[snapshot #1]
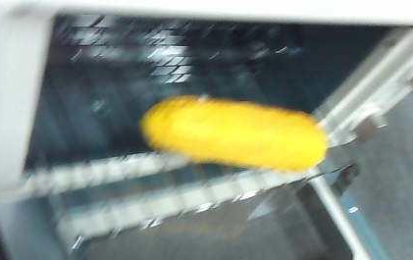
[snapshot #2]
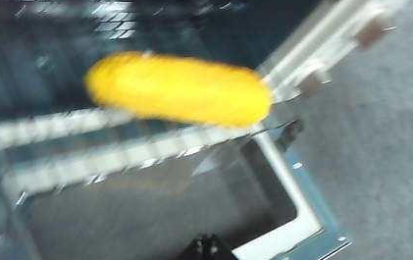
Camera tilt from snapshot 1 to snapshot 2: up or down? Down.
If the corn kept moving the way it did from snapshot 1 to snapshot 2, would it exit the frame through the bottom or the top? The top.
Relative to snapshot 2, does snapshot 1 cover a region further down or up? Up.
